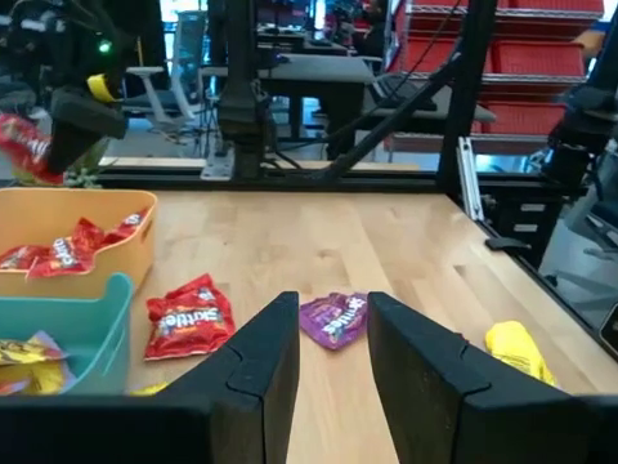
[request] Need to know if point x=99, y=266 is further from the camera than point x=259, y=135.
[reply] no
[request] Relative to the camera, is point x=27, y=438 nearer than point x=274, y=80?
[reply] yes
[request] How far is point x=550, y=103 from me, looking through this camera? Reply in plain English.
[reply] The z-distance from the camera to point x=550, y=103 is 331.3 centimetres.
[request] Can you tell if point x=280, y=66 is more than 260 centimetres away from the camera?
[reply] no
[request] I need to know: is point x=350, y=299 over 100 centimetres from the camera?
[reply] no
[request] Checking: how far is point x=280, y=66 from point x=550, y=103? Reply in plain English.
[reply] The distance from point x=280, y=66 to point x=550, y=103 is 291.6 centimetres.
